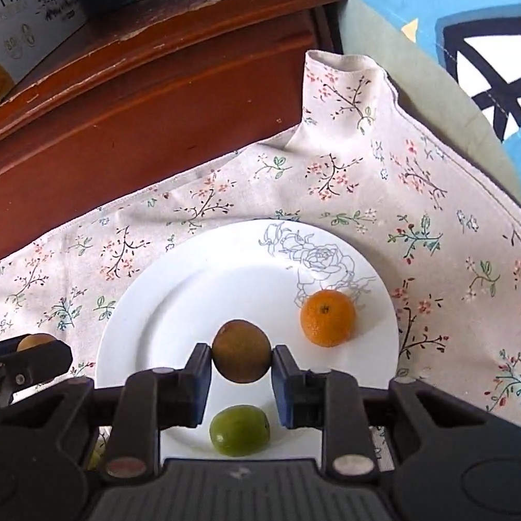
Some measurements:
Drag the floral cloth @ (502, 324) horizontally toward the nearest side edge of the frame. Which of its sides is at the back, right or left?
left
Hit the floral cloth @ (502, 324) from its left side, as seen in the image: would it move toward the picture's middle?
no
